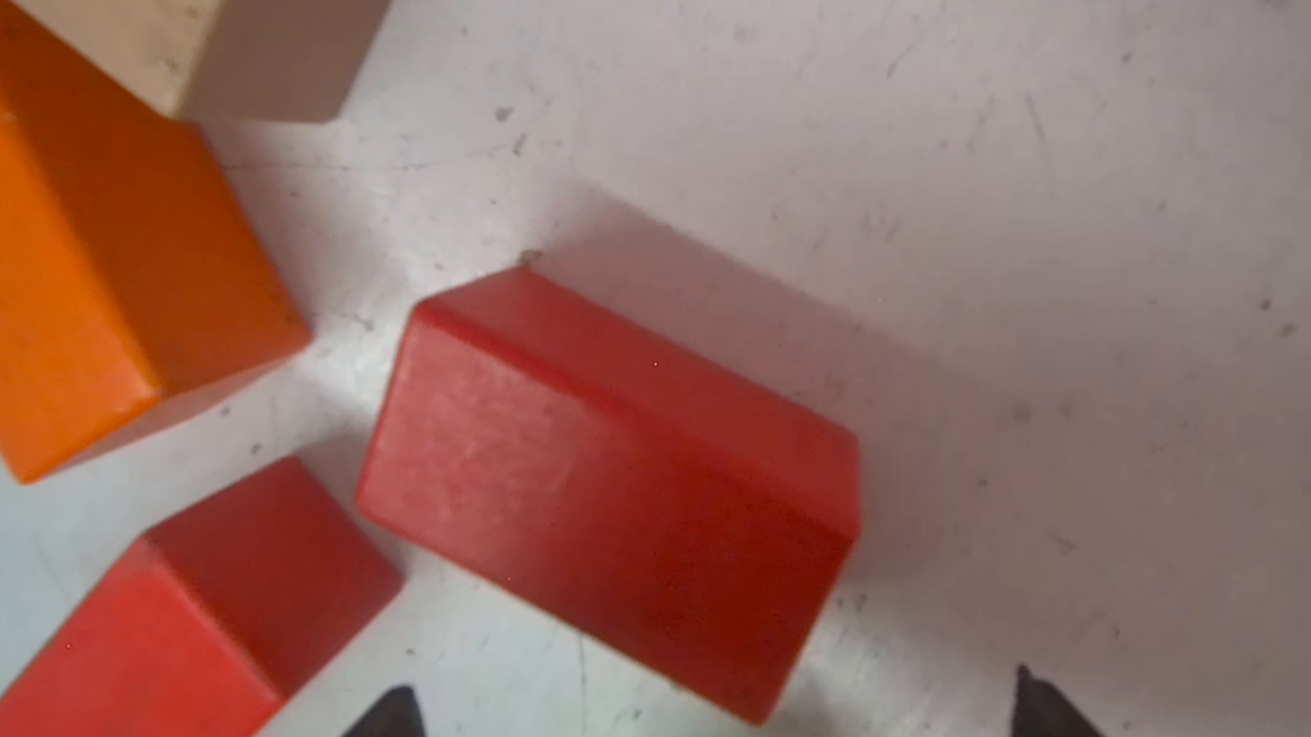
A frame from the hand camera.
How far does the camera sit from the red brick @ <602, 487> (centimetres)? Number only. 9.2
